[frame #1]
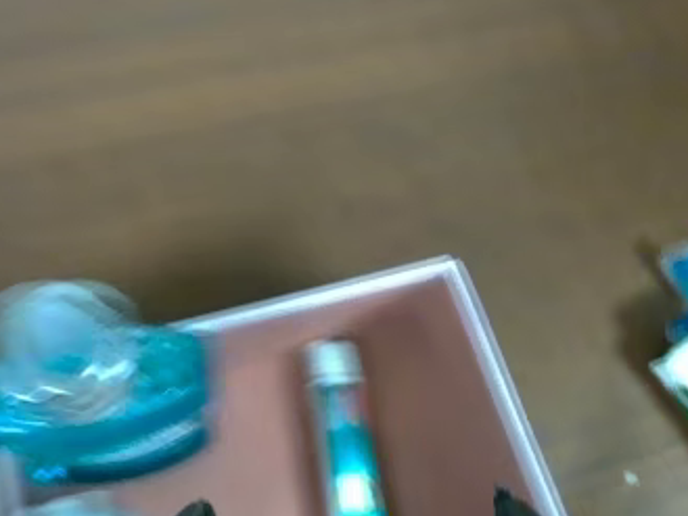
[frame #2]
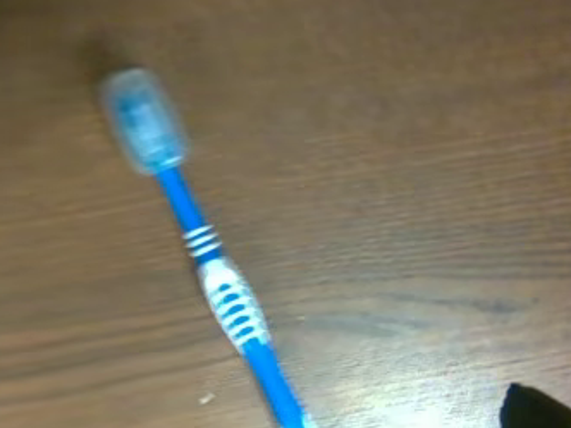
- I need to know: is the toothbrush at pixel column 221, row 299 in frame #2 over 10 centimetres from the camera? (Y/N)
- Y
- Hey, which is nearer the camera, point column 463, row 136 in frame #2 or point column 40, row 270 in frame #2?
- Point column 40, row 270 in frame #2, I think.
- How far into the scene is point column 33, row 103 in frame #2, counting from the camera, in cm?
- Close to 19.6 centimetres.
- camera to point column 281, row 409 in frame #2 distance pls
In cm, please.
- That's 21.4 centimetres.
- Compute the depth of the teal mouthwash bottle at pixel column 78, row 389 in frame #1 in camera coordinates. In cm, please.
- The depth is 16.6 centimetres.
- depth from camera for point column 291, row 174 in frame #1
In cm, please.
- 40.2 centimetres, roughly.
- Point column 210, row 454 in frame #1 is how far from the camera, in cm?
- I'd estimate 32.8 centimetres.
